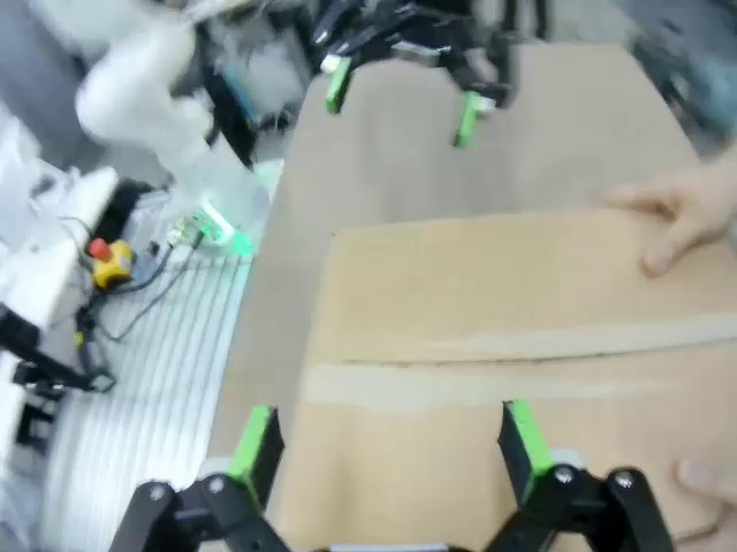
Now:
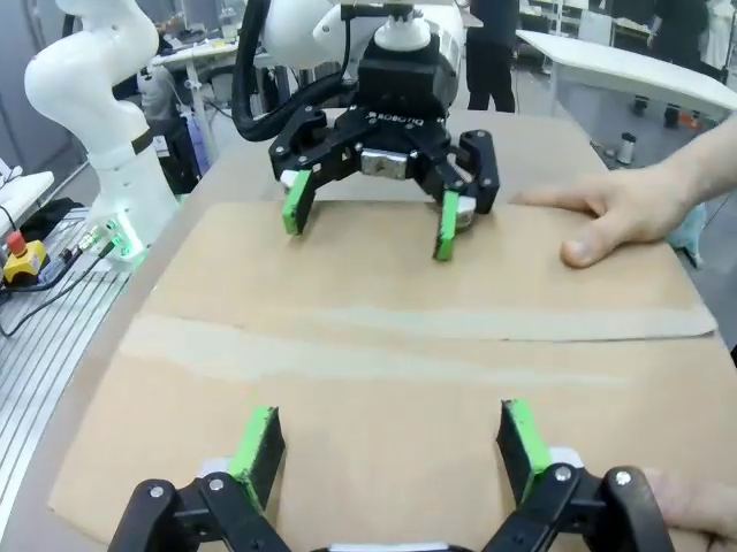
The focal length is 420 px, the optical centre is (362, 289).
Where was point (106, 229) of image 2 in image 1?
[193, 220]
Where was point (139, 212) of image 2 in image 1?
[224, 199]
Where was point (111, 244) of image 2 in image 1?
[200, 233]
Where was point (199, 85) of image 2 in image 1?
[227, 30]
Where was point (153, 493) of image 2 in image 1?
on the gripper
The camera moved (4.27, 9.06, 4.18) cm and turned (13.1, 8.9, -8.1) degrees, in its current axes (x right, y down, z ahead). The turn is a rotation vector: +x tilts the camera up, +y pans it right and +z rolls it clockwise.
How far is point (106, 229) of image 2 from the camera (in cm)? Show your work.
In image 1: (193, 220)
Lens distortion: too large to triangulate
Estimated depth ≈ 69.5 cm
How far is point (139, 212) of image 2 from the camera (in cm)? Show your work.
In image 1: (224, 199)
Lens distortion: too large to triangulate
Estimated depth ≈ 66.3 cm
